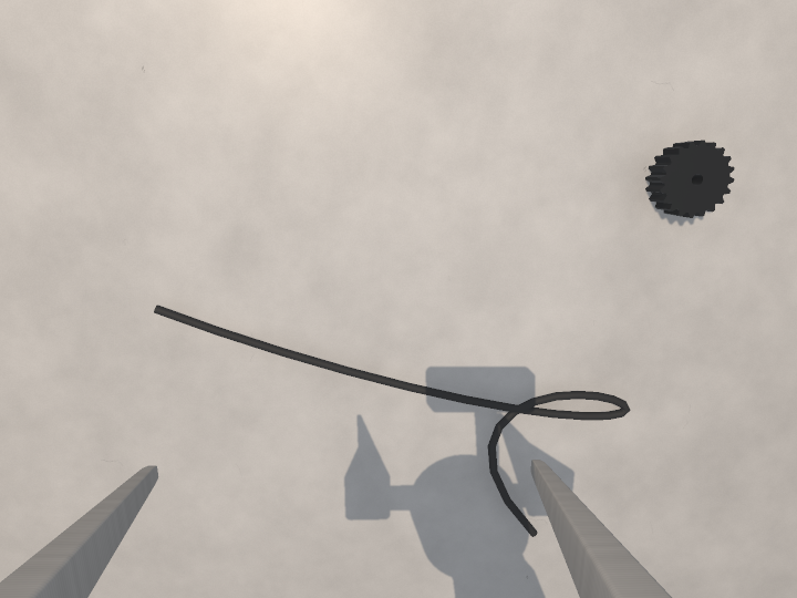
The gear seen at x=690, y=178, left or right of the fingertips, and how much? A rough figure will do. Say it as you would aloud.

twenty-one centimetres to the right

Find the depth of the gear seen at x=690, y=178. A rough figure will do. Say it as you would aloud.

thirty-four centimetres

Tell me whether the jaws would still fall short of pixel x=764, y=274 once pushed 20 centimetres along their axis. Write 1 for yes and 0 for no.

1

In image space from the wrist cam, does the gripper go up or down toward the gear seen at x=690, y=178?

up

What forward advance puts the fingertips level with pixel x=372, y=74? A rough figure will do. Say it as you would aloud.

twenty-five centimetres

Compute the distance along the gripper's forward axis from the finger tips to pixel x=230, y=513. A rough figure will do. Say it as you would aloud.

twenty-four centimetres

